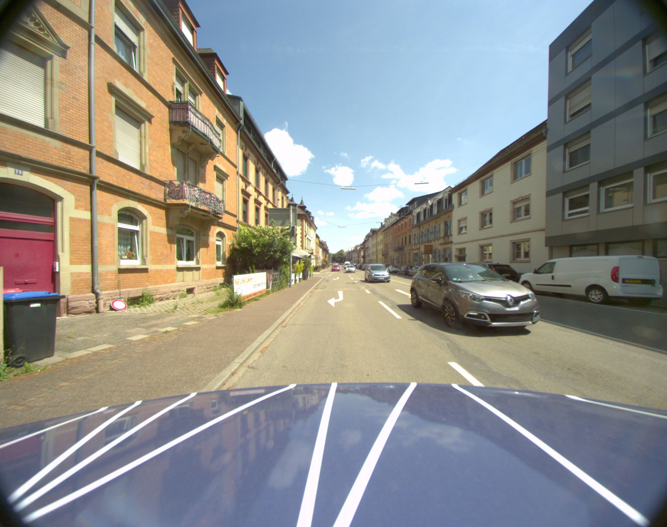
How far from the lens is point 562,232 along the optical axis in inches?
531

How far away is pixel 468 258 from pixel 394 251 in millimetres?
30331

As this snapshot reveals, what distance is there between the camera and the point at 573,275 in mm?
9613

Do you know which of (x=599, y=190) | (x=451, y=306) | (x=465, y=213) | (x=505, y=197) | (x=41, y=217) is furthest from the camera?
(x=465, y=213)

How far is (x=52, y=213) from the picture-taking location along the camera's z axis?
6004 millimetres

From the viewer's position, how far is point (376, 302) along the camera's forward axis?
1027cm

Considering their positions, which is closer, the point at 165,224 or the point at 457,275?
the point at 457,275

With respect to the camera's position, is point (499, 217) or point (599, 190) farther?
point (499, 217)

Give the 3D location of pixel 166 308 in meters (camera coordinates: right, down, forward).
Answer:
(-6.29, 1.57, 8.74)

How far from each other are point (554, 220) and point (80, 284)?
21.7 m

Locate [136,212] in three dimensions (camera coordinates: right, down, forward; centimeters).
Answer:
(-701, -189, 828)

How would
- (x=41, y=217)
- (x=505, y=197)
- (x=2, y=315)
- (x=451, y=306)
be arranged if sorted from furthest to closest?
(x=505, y=197), (x=41, y=217), (x=451, y=306), (x=2, y=315)

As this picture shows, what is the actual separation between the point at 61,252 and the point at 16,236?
1.80m

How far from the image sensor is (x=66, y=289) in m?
6.21

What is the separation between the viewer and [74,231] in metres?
6.32

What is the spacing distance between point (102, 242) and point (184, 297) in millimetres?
4032

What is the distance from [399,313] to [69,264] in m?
9.60

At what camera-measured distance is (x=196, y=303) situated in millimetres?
9582

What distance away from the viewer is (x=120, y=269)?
26.0 ft

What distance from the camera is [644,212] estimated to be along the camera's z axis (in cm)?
987

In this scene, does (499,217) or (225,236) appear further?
(499,217)

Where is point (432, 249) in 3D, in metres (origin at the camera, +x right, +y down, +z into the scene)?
(13.71, -2.33, 32.87)

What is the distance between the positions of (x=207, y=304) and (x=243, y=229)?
342 inches
